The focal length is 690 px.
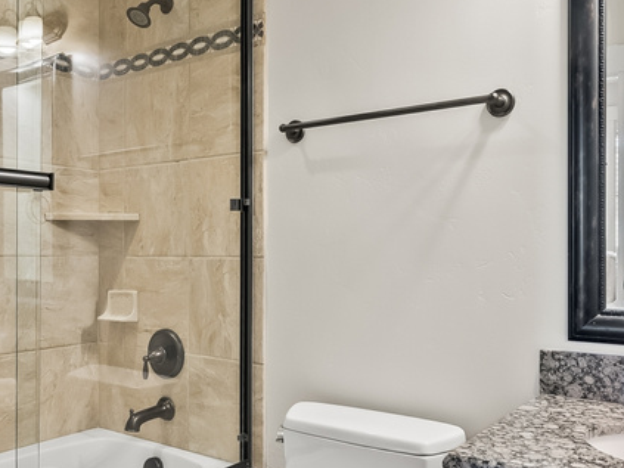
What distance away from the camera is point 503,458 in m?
1.11

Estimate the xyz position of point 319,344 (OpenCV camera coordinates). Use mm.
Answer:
(15, 317, 1978)

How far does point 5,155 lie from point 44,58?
26 cm

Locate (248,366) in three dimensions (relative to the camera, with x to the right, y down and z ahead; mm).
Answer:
(-201, 410, 2112)

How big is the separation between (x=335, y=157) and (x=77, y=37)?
76cm

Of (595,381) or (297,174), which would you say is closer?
(595,381)

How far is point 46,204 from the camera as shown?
65.7 inches

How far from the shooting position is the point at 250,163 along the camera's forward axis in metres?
2.12

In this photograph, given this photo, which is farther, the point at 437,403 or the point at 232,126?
the point at 232,126

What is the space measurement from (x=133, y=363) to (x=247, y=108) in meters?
0.84

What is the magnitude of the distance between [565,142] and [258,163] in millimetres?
895

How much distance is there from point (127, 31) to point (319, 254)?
81 cm

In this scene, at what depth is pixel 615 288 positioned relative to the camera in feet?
5.02

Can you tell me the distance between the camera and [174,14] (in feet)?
6.44

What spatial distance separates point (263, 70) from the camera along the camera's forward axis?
6.91ft

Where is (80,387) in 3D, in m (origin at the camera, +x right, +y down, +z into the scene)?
(-0.61, 0.40, 1.75)

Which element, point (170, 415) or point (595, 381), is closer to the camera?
point (595, 381)

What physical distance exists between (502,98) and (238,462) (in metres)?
1.30

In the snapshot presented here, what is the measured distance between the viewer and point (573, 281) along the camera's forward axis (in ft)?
5.12

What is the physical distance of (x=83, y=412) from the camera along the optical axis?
5.73 ft

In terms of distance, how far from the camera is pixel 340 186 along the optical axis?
194cm
